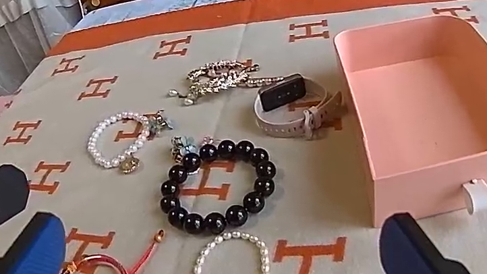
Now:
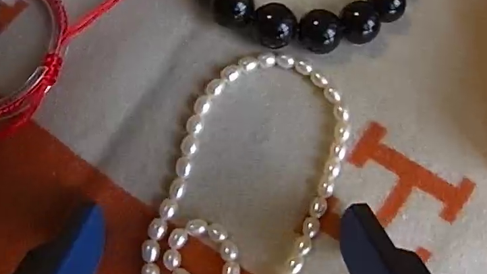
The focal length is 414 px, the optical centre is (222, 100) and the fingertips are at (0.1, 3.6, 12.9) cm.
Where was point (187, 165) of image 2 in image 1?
out of view
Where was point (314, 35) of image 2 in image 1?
[234, 218]
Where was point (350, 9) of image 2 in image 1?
[246, 198]
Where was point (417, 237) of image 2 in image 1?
out of view
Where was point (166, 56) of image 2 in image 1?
[174, 259]
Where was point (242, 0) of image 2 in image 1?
[197, 219]
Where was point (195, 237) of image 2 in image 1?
out of view
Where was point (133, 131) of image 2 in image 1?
out of view
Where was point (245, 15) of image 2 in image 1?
[201, 224]
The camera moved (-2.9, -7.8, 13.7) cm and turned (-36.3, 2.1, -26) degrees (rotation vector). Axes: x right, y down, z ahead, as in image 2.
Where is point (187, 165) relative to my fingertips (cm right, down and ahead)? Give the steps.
In image 1: out of view, so can't triangulate
Depth ≈ 12.6 cm
Right of the camera = (x - centre x) × depth / focal length = (187 - 222) × 12.6 / 414 = -1.1 cm
Down from the camera = (y - centre y) × depth / focal length = (165 - 100) × 12.6 / 414 = 2.0 cm
Offset = (right, down, depth) - fingertips = (-1.1, 2.0, 12.6) - (0.1, 3.6, 12.9) = (-1.2, -1.6, -0.3) cm
Would closing now pinch that exact spot? maybe
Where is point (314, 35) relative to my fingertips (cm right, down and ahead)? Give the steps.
In image 1: (234, 218)
Lens distortion: too large to triangulate
Depth ≈ 13.2 cm
Right of the camera = (x - centre x) × depth / focal length = (314 - 222) × 13.2 / 414 = 2.9 cm
Down from the camera = (y - centre y) × depth / focal length = (35 - 100) × 13.2 / 414 = -2.1 cm
Offset = (right, down, depth) - fingertips = (2.9, -2.1, 13.2) - (0.1, 3.6, 12.9) = (2.8, -5.7, 0.3) cm
Would closing now pinch that exact spot? no
